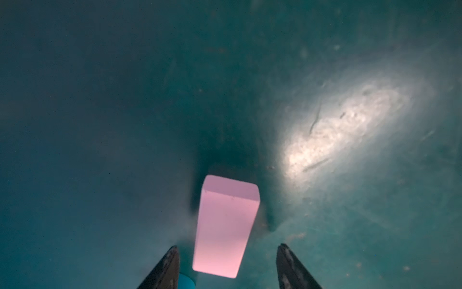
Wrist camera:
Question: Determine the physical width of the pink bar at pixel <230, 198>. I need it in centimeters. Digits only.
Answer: 2.8

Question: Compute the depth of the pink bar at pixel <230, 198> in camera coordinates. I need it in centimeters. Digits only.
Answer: 7.9

